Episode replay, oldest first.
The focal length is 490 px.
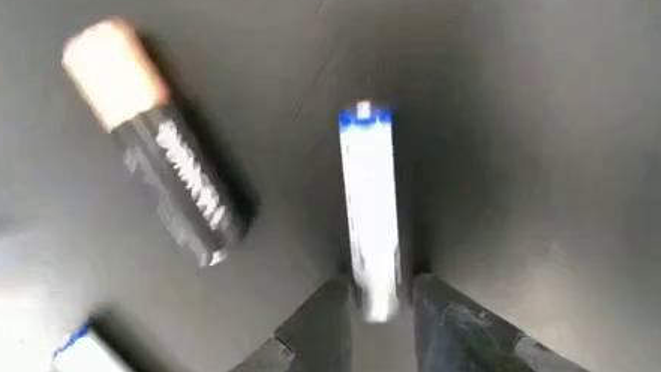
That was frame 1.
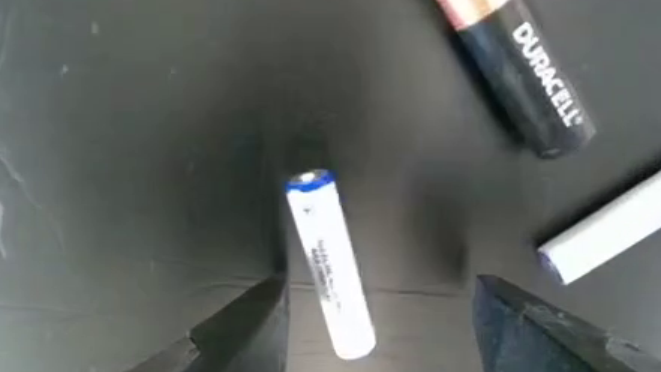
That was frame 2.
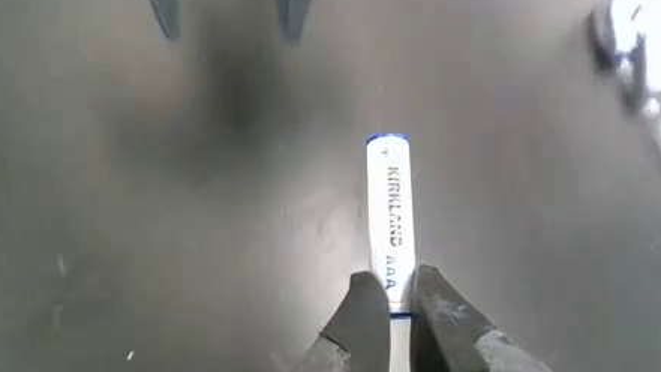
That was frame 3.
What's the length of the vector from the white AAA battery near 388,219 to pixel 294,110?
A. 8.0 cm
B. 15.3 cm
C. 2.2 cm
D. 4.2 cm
B
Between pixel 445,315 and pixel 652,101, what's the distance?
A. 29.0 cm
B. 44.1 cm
A
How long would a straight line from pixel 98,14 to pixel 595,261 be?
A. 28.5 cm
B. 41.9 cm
A
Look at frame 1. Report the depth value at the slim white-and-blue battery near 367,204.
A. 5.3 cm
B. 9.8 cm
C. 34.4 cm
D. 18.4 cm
B
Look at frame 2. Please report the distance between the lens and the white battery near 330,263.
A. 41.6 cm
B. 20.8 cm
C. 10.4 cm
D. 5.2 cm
C
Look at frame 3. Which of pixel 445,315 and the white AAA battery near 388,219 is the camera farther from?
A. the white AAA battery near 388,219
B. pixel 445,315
A
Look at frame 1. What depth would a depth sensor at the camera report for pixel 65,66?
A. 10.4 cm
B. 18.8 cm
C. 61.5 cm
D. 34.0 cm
A
